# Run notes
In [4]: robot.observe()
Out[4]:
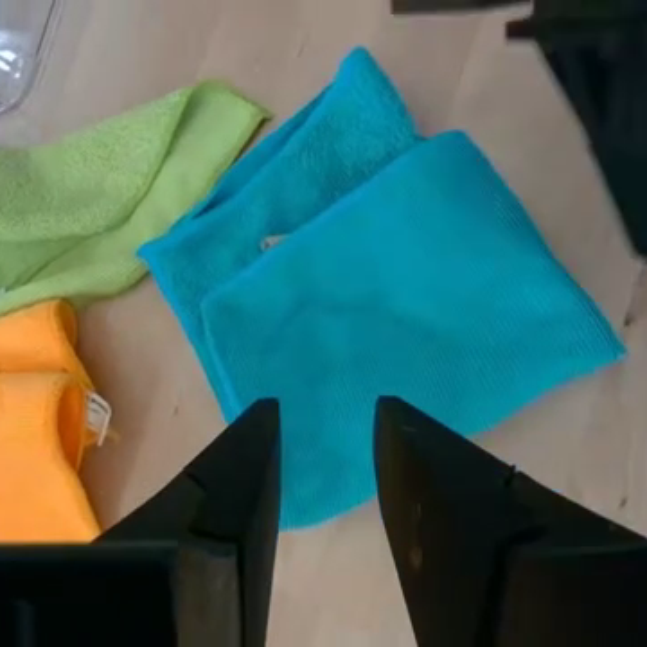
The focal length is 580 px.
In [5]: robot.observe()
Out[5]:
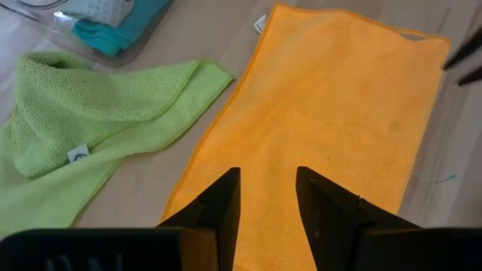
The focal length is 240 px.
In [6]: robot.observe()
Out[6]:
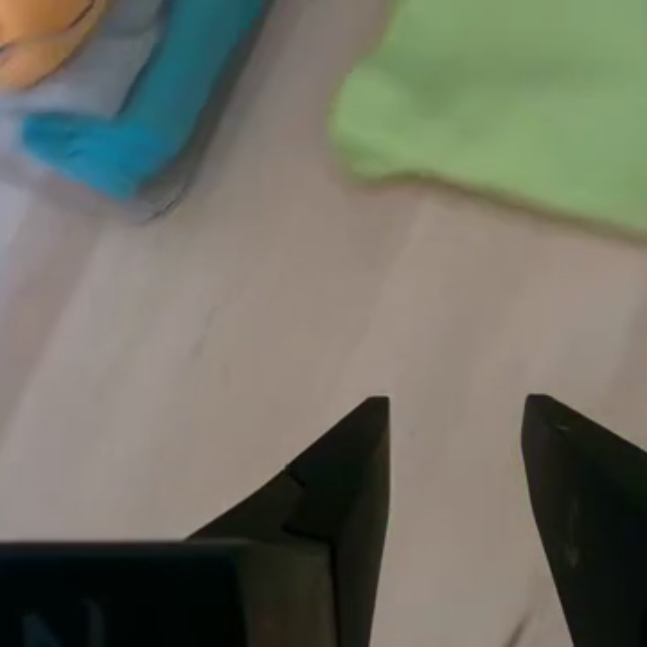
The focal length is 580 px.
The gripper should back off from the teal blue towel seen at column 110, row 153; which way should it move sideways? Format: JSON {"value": "right"}
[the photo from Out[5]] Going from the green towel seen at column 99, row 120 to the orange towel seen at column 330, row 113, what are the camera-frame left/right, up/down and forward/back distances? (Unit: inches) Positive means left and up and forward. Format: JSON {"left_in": -9.7, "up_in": 0.3, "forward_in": 0.3}
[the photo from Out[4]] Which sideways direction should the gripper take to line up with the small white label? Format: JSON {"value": "left"}
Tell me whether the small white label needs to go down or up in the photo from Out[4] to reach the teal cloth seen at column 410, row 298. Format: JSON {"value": "up"}
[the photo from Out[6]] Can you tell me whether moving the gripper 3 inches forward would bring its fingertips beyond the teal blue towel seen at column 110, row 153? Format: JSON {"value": false}
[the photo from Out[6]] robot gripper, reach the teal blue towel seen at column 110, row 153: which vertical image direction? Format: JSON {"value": "up"}
